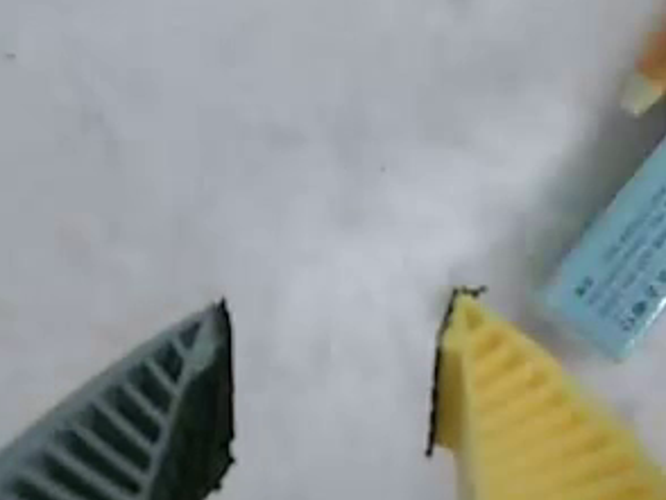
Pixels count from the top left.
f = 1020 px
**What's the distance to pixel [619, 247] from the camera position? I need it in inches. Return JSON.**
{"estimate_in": 6.0}

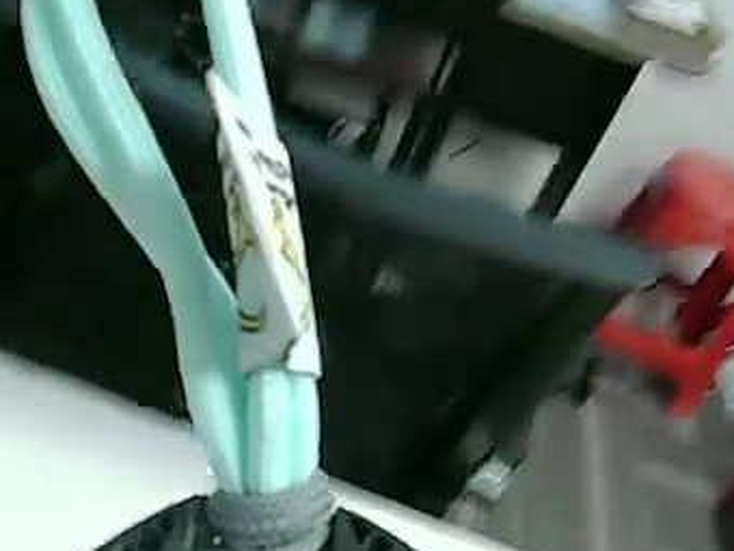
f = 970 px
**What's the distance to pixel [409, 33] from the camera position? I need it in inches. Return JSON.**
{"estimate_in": 54.1}

